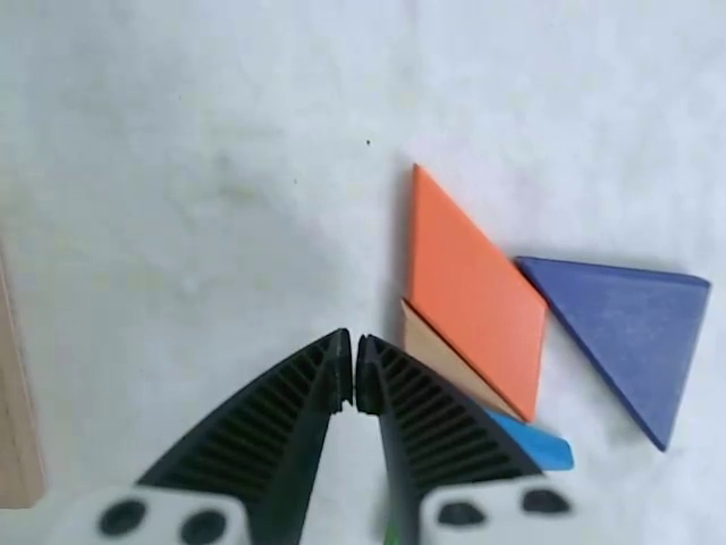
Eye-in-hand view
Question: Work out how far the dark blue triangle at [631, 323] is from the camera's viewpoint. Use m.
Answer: Depth: 0.128 meters.

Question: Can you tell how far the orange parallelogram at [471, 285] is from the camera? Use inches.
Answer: I'd estimate 5.0 inches.

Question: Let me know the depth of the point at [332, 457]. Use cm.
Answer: 15.2 centimeters from the camera.

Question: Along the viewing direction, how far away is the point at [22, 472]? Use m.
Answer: Estimated at 0.155 meters.

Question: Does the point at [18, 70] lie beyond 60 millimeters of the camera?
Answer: yes

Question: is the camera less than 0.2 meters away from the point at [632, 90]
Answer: yes

